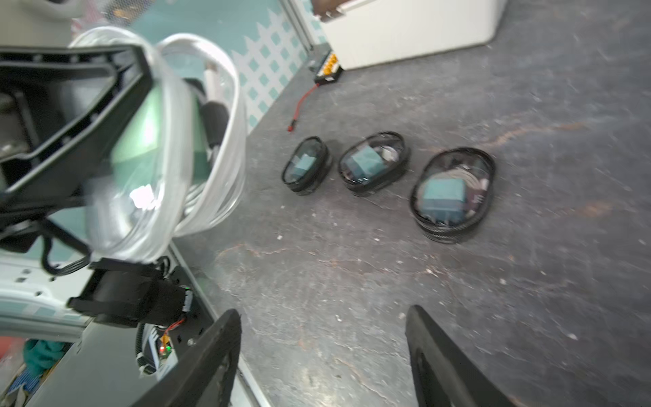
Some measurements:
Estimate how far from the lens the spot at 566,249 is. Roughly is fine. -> 21cm
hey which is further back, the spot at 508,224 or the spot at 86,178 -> the spot at 508,224
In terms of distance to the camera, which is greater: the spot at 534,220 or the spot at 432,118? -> the spot at 432,118
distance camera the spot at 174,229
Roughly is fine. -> 11cm
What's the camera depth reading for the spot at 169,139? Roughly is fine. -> 10cm
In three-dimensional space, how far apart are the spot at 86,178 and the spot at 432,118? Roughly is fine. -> 40cm
